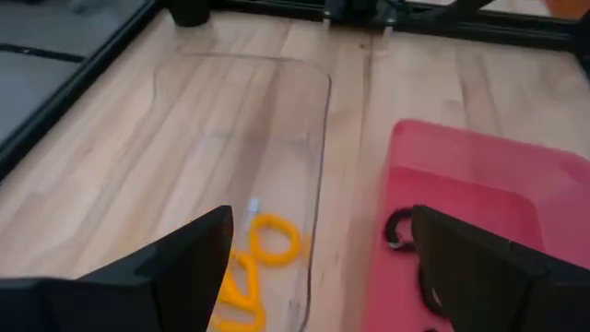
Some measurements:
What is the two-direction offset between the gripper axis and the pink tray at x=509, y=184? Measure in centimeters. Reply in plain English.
You'd move 22.5 centimeters to the right and 7.4 centimeters down.

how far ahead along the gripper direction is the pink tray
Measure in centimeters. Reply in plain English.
I'd say 20.8 centimeters.

